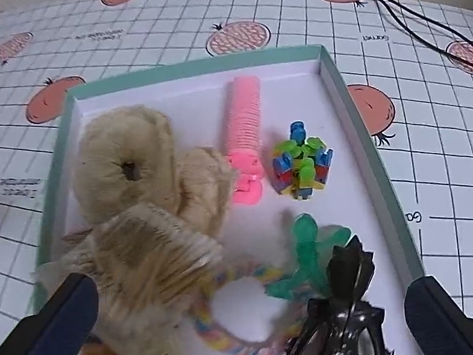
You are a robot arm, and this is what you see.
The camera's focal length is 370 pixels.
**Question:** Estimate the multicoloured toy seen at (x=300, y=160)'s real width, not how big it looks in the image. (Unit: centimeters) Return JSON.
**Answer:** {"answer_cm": 3.6}

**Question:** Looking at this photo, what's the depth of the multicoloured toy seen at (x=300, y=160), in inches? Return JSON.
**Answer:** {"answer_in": 8.8}

